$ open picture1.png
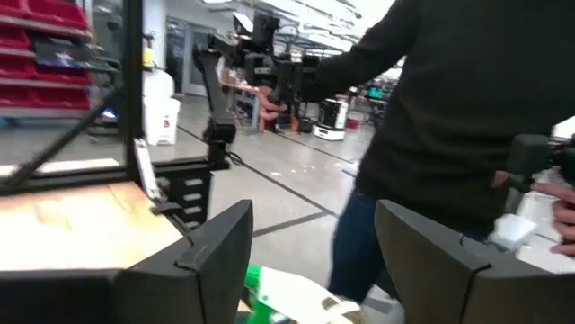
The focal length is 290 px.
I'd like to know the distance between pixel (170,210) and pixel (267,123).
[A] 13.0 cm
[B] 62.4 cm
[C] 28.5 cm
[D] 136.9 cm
[C]
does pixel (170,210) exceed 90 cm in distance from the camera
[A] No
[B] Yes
[A]
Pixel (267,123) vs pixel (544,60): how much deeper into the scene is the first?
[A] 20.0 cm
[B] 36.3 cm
[A]
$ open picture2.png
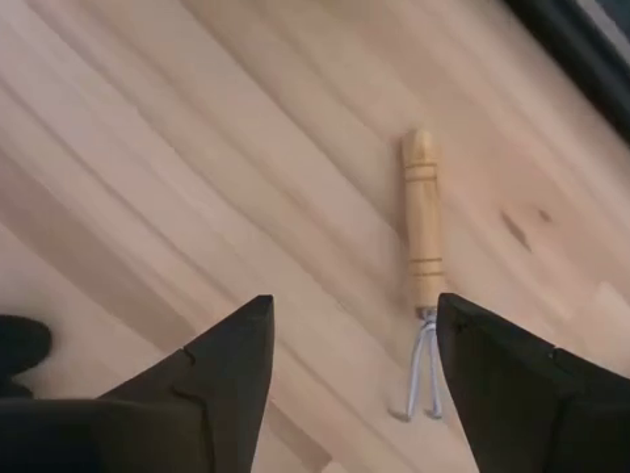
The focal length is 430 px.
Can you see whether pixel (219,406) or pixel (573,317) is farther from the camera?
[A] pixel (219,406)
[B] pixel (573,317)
[B]
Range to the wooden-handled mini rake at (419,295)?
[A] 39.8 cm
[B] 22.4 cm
[B]
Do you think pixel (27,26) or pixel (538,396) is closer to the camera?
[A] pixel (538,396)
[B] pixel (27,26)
[A]
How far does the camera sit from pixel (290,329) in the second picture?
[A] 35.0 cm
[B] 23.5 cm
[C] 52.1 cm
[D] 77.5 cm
[B]
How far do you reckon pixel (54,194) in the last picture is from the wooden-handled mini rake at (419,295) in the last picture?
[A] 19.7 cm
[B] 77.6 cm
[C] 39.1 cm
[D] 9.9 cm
[A]
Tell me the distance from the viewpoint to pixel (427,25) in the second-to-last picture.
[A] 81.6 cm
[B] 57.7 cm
[B]
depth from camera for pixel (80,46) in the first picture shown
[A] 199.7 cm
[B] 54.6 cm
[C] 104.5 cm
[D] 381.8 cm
[D]
